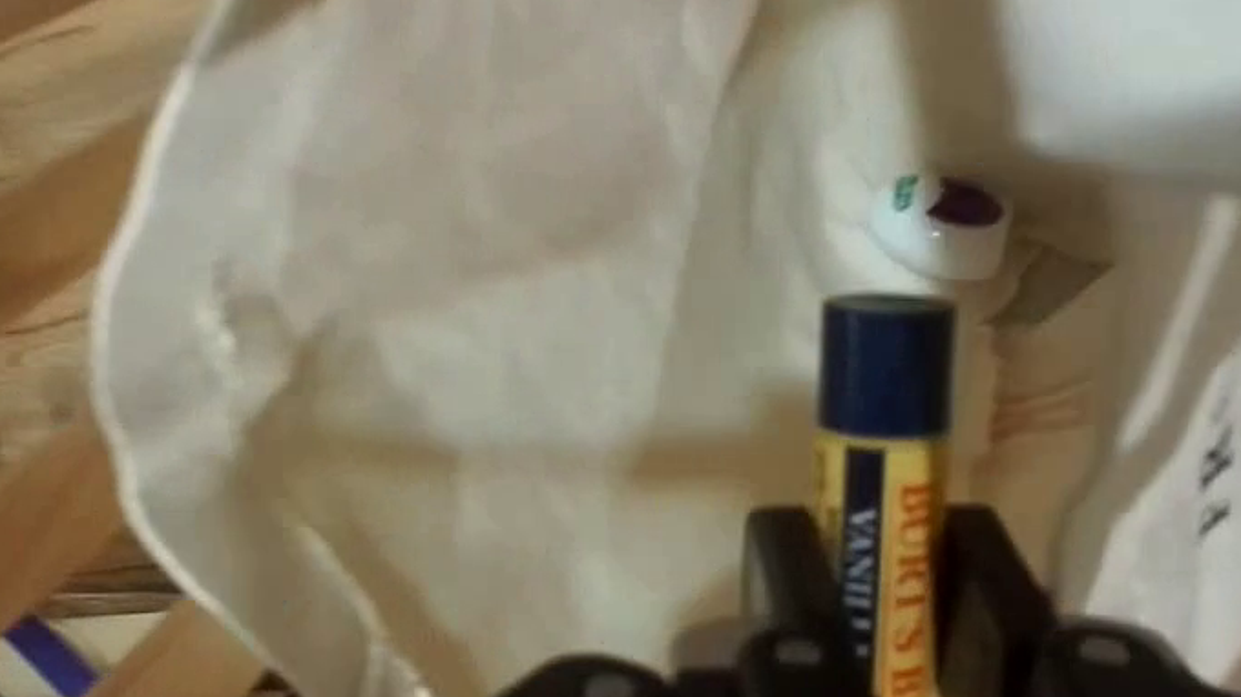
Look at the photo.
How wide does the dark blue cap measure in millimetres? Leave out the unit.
16
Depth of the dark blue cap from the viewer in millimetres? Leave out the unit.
159
